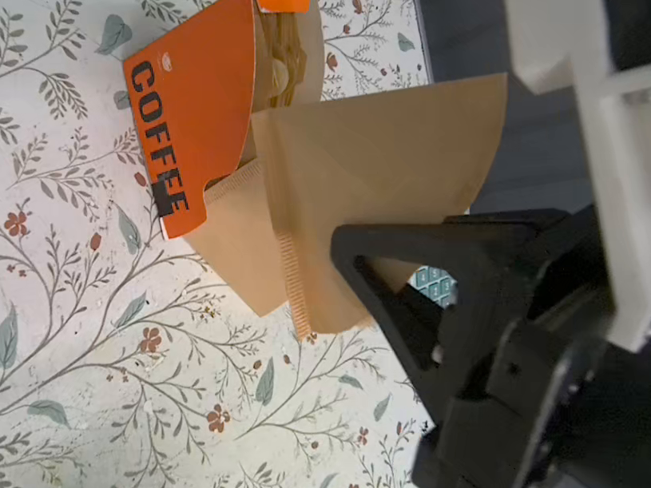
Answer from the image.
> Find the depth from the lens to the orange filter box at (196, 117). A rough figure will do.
About 12in.
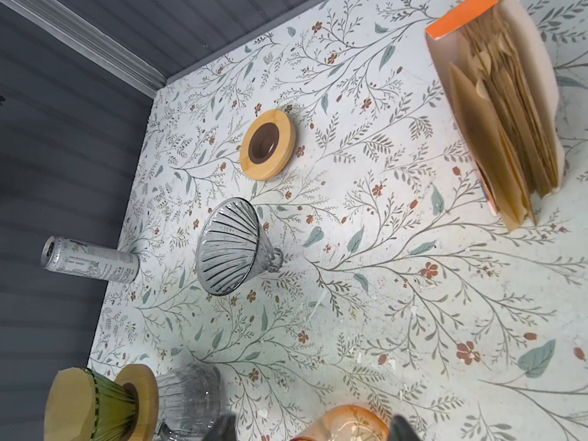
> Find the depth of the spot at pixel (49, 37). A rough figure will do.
About 29in.
